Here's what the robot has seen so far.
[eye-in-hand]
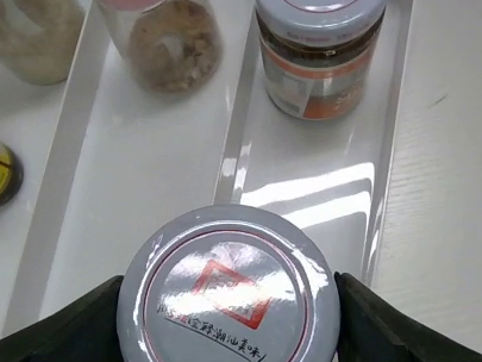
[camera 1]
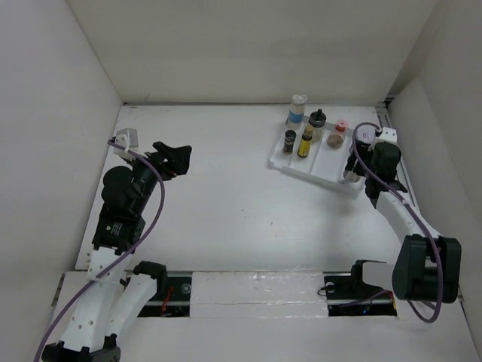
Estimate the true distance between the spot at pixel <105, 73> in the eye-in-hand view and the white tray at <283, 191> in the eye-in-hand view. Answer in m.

approx. 0.142 m

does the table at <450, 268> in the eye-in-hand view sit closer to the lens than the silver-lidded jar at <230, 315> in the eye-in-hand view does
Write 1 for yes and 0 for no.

0

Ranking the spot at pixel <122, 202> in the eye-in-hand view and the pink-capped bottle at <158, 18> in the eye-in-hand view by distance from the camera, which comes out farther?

the spot at pixel <122, 202> in the eye-in-hand view

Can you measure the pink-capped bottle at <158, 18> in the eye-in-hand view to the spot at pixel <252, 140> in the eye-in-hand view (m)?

approx. 0.087 m

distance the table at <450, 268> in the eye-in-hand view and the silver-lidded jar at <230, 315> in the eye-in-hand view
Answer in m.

approx. 0.183 m

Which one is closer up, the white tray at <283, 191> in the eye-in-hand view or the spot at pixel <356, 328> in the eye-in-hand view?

the spot at pixel <356, 328> in the eye-in-hand view

